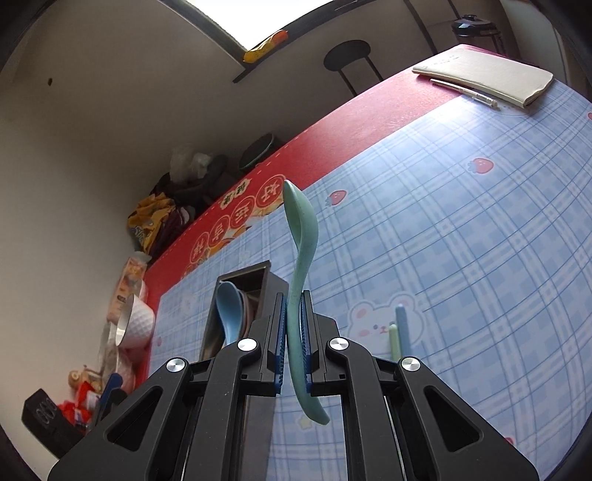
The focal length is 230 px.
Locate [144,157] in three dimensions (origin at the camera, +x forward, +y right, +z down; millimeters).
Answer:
(1077, -877, -527)

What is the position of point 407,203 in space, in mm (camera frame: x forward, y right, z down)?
(207, 116, -43)

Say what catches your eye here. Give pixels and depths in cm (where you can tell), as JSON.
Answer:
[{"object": "notebook", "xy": [488, 76]}, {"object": "green spoon", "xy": [302, 237], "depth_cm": 12.7}, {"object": "steel utensil tray", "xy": [244, 276], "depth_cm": 25.7}]

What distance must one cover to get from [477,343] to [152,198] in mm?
1167

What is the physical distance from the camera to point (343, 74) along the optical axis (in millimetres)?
855

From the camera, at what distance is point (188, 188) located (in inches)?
38.21

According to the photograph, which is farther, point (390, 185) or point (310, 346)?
point (390, 185)

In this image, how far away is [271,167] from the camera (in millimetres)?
458

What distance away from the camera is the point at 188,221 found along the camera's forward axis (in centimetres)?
87.0

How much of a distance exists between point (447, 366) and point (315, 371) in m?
0.116

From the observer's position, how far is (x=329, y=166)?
1.067 ft

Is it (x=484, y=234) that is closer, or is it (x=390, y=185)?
(x=484, y=234)

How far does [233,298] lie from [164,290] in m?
0.380

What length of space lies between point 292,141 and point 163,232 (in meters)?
0.630

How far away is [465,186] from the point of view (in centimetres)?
16.8

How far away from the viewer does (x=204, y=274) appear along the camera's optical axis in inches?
16.14

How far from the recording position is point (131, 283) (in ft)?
2.289

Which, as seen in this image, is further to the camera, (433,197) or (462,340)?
(433,197)
